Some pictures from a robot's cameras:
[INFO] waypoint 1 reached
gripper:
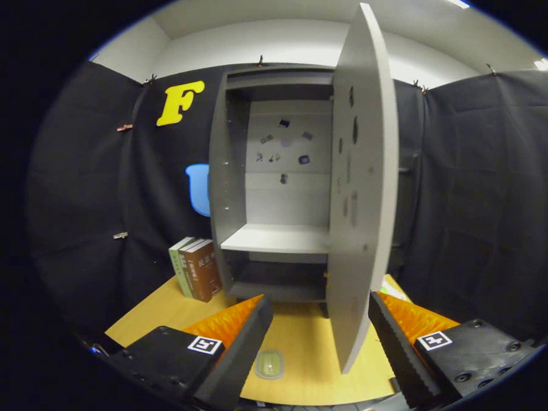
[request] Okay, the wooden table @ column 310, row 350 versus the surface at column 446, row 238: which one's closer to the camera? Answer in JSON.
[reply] {"result": "wooden table @ column 310, row 350"}
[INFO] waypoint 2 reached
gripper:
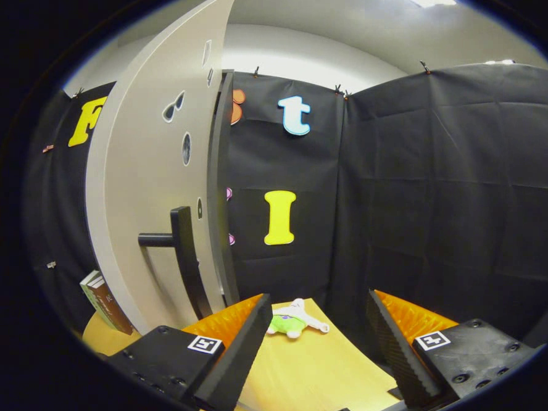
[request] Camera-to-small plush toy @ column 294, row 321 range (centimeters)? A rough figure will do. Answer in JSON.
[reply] {"result_cm": 67}
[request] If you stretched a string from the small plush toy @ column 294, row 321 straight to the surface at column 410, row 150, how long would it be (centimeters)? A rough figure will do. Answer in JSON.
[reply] {"result_cm": 97}
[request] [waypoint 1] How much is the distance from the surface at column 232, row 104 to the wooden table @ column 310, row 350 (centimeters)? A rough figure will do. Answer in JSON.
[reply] {"result_cm": 91}
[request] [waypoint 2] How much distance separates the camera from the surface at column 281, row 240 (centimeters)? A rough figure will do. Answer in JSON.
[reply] {"result_cm": 118}
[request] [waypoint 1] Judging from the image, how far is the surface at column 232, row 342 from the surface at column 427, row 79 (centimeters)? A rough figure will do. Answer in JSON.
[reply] {"result_cm": 182}
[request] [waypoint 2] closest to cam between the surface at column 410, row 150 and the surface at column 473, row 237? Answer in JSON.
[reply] {"result": "surface at column 473, row 237"}
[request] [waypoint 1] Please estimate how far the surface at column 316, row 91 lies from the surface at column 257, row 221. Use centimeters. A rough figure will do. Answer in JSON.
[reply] {"result_cm": 63}
